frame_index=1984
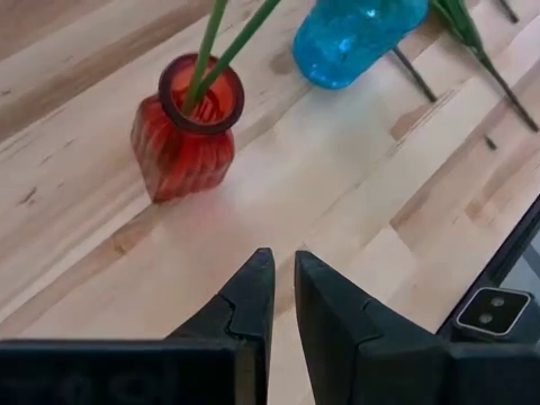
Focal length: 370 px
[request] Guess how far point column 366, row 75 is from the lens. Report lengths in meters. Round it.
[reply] Looks like 0.32 m.
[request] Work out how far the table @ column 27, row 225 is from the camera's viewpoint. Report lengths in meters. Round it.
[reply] 0.22 m.
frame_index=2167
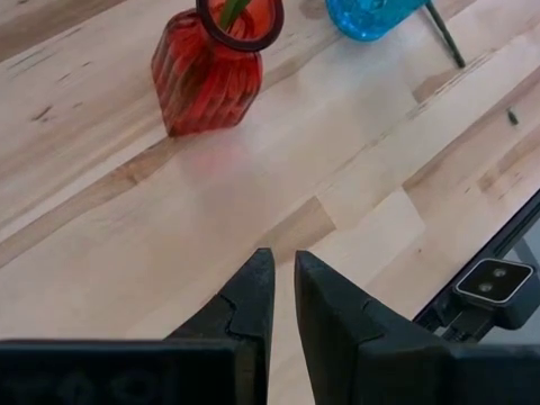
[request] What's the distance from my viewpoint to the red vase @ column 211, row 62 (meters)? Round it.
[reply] Maybe 0.17 m.
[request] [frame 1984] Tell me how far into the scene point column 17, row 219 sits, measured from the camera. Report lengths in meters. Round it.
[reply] The depth is 0.22 m.
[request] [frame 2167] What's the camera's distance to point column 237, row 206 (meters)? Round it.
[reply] Maybe 0.26 m.
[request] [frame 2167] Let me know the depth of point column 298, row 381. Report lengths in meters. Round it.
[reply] I'd estimate 0.27 m.
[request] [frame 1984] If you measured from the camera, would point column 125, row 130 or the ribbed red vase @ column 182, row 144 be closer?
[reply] Going with the ribbed red vase @ column 182, row 144.
